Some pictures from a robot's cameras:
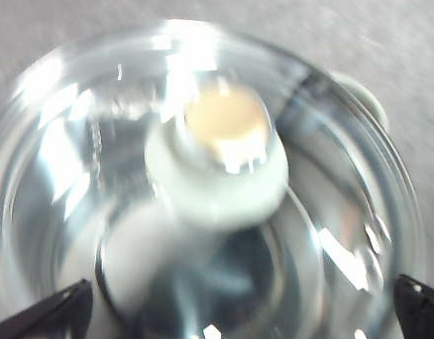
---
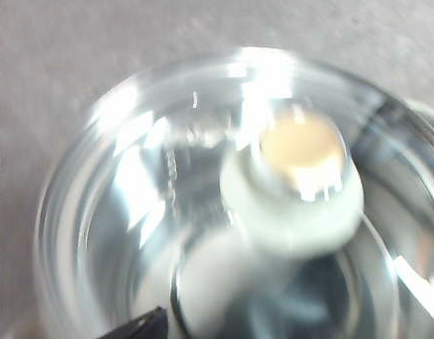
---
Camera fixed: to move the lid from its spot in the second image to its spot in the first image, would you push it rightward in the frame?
no

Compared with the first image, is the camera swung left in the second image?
yes

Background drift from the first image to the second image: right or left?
right

